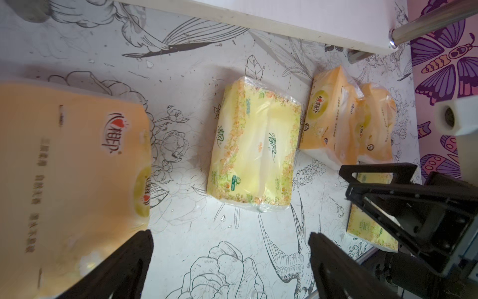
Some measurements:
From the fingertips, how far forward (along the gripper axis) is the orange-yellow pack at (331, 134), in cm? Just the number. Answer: 16.5
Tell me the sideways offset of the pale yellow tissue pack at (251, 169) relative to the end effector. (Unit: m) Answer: right by 0.021
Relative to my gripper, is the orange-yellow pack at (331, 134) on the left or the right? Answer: right
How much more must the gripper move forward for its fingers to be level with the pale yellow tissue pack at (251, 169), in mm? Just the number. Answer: 89
